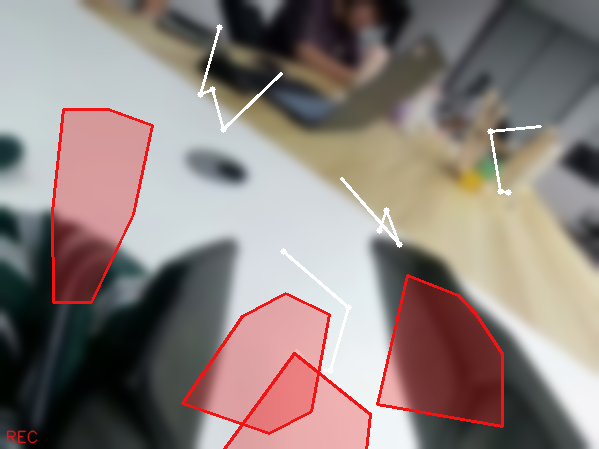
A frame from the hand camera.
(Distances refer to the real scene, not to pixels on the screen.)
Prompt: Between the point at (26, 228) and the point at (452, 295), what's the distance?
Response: They're about 18.0 centimetres apart.

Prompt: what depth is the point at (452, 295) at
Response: Maybe 6.2 centimetres.

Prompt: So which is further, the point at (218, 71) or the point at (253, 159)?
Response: The point at (218, 71) sits farther back.

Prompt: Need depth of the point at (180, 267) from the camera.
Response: 6.9 centimetres, roughly.

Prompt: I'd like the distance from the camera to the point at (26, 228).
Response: The depth is 14.1 centimetres.

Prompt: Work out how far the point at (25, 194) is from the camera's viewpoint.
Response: Close to 16.6 centimetres.

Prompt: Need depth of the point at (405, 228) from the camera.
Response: The camera is 42.1 centimetres from the point at (405, 228).

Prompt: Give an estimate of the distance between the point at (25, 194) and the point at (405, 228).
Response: ~39.4 centimetres

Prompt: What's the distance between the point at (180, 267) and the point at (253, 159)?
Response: Around 29.5 centimetres, point to point.

